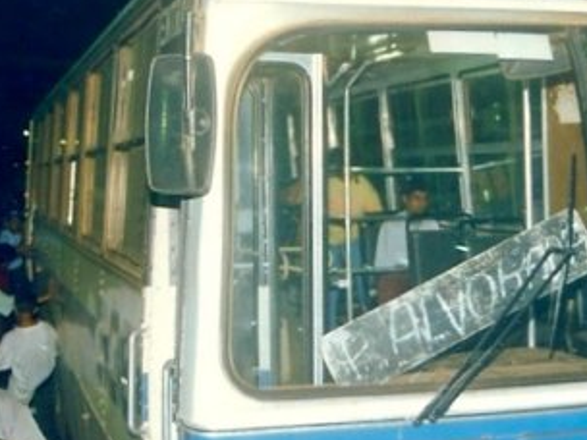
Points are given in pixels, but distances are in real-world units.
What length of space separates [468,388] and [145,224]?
1.43 metres

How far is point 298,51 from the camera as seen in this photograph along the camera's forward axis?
10.6 ft

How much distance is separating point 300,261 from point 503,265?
26.0 inches

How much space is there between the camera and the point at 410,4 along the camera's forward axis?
3.13 meters

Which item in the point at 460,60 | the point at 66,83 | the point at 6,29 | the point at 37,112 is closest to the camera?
the point at 460,60

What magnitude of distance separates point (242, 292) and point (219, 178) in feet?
1.20

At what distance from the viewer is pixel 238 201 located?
3.17 metres

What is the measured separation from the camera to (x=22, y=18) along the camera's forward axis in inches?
609

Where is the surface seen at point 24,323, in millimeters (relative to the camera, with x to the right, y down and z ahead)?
(-1903, 734, 7498)

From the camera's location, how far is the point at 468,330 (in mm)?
3335

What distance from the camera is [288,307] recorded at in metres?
3.29

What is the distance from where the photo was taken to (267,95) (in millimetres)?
3339

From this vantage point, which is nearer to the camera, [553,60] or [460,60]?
[553,60]

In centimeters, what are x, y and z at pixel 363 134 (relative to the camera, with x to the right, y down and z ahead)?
(35, -42, 516)

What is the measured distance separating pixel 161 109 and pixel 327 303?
2.89ft

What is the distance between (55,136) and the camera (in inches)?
350

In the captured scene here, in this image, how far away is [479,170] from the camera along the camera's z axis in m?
4.54

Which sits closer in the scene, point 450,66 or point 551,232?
point 551,232

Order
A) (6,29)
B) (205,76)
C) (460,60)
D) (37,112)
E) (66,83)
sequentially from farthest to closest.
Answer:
(6,29)
(37,112)
(66,83)
(460,60)
(205,76)

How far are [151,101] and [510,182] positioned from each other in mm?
1911

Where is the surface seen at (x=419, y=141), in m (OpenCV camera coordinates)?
(0.61, -0.38, 5.00)

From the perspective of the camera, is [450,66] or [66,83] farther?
[66,83]

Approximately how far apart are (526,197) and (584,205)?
755mm
